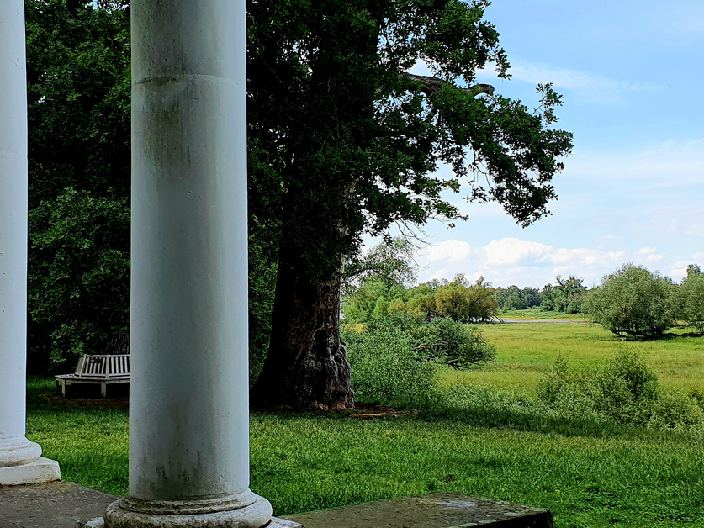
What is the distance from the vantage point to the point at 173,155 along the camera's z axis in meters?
8.70

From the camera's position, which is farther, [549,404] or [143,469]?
[549,404]

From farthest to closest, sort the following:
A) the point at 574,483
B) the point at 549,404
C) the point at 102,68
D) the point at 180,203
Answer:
the point at 549,404, the point at 102,68, the point at 574,483, the point at 180,203

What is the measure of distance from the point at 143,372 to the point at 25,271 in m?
4.90

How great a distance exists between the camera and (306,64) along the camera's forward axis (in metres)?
37.1

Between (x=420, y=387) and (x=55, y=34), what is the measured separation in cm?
2411

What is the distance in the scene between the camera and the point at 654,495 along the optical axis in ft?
68.6

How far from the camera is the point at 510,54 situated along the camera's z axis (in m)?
40.0

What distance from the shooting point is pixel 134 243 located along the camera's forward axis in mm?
8925

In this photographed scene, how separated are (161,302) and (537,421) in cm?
3092

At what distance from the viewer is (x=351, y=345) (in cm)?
5213

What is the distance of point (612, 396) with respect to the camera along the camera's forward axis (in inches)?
1719

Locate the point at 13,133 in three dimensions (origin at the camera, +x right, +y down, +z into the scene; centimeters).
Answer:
(-479, -184, 1311)

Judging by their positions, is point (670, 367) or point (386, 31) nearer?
point (386, 31)

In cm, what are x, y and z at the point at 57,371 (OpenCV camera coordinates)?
(-1623, 591, 5209)

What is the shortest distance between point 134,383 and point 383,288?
2680 inches

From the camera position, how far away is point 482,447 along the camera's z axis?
2819 cm

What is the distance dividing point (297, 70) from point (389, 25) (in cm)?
417

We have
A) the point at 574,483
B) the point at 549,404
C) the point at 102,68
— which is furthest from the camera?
the point at 549,404

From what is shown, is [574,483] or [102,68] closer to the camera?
[574,483]

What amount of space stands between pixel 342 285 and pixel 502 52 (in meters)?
12.4

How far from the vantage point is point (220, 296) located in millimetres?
8827

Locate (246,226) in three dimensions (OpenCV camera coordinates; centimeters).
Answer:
(-101, -36, 902)
